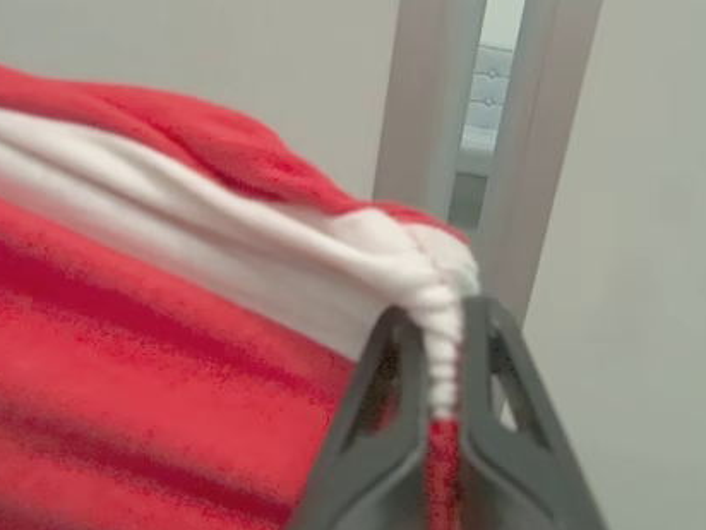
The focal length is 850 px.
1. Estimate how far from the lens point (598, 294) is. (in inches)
Roughly 15.5 inches from the viewpoint.
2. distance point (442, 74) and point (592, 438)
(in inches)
It comes to 7.7 inches.
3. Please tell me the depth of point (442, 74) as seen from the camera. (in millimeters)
383 millimeters, roughly.
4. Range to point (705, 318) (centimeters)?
Estimated at 38.6 centimeters.
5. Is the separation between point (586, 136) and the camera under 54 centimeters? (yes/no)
Yes
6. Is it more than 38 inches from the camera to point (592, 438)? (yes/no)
No
